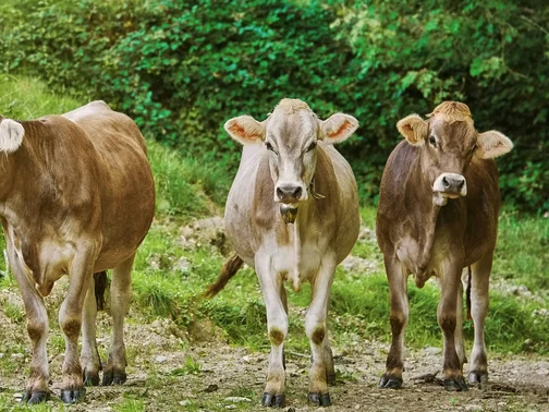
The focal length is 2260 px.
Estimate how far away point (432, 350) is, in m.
23.56
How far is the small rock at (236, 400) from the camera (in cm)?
1639.1
